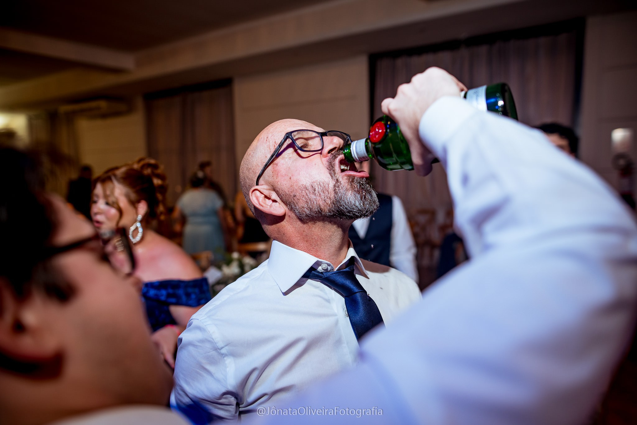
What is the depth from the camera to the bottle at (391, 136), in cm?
59.6
